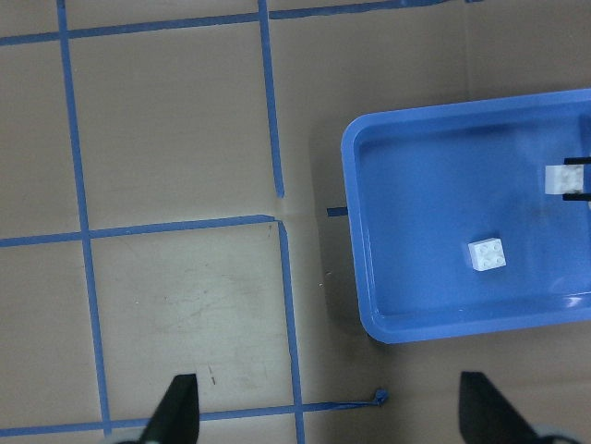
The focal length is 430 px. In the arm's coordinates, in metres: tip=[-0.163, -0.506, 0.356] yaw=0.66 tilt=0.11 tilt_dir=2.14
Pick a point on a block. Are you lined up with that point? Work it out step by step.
Block: at (487, 254)
Where the gripper would land: (308, 268)
Offset right in the picture ≈ 0.211 m
Offset up in the picture ≈ 0.014 m
Picture right, in the arm's axes = (cos(yaw), sin(yaw)) = (cos(0.66), sin(0.66)) = (0.790, 0.613)
Picture up, in the arm's axes = (-sin(yaw), cos(yaw)) = (-0.613, 0.790)
Move = offset right × picture right + offset up × picture up = 0.211 × (0.790, 0.613) + 0.014 × (-0.613, 0.790) = (0.158, 0.140) m
New position = tip + move = (-0.163, -0.506) + (0.158, 0.140) = (-0.005, -0.366) m
Length of the move = √(0.158² + 0.140²) = 0.211 m
Lined up (within 0.02 m)? 0.211 ≥ 0.02, so no
